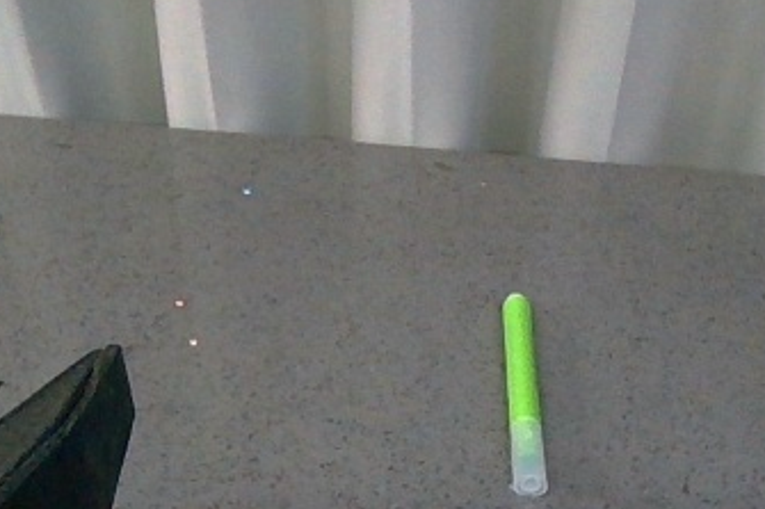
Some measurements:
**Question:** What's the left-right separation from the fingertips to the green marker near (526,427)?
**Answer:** For the green marker near (526,427): 0.049 metres right.

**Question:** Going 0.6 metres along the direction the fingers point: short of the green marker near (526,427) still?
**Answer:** No

